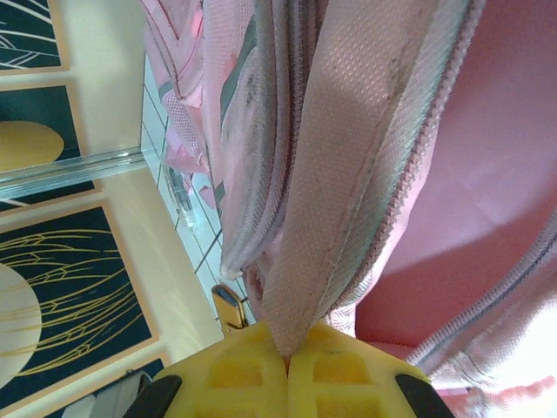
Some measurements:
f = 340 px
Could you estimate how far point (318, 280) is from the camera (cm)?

7.4 centimeters

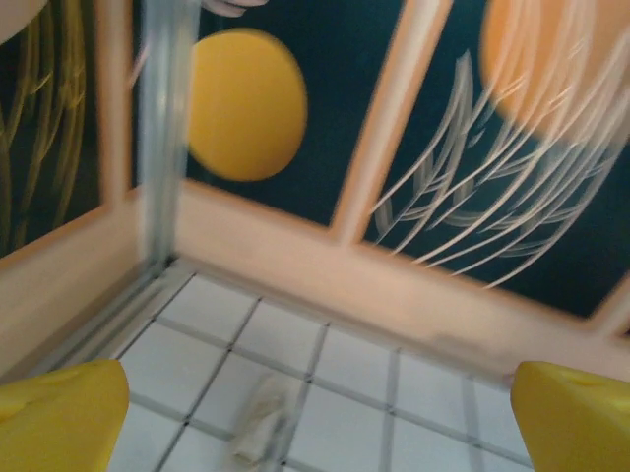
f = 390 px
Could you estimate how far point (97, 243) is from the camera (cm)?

45.8 centimeters

